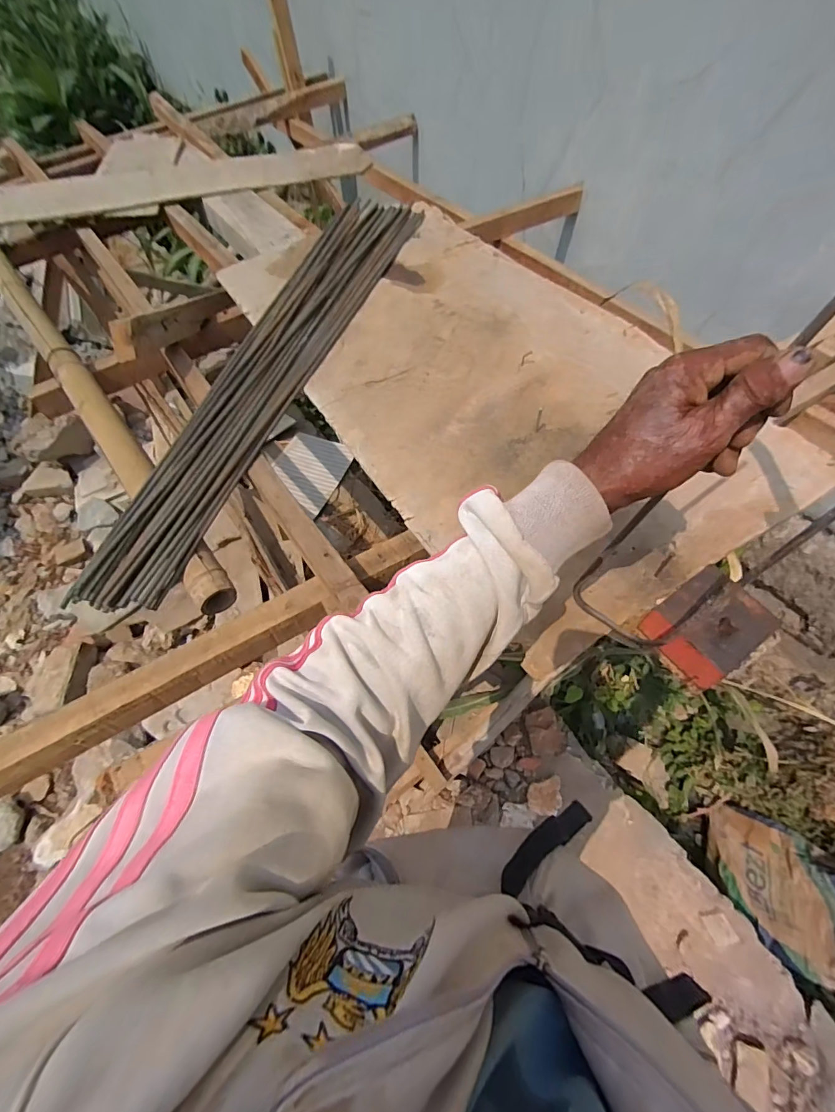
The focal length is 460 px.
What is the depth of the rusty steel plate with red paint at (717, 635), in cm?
49.4
